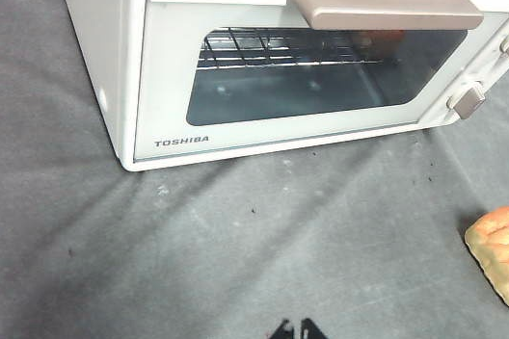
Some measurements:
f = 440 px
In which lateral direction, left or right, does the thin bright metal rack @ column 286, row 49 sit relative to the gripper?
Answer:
Left.
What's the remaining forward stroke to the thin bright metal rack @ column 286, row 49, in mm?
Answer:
383 mm.
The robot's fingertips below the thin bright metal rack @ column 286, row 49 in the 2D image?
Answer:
Yes.
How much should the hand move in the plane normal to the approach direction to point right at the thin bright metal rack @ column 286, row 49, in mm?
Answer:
Left: 12 mm and up: 86 mm.
